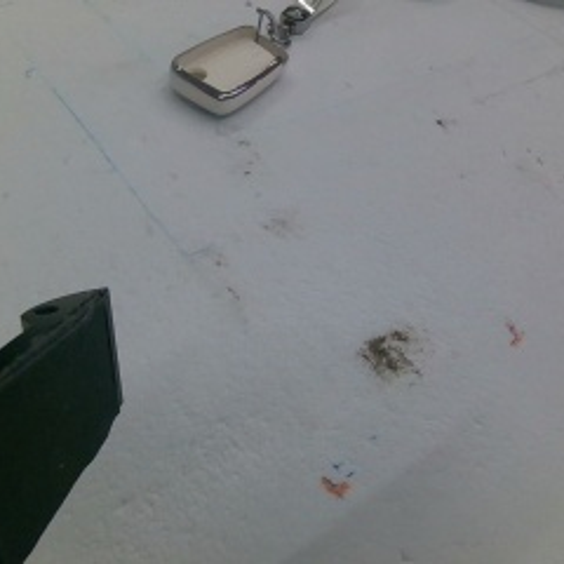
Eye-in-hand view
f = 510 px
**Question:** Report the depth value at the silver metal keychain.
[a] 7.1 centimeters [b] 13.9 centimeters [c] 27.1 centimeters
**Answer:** [c] 27.1 centimeters

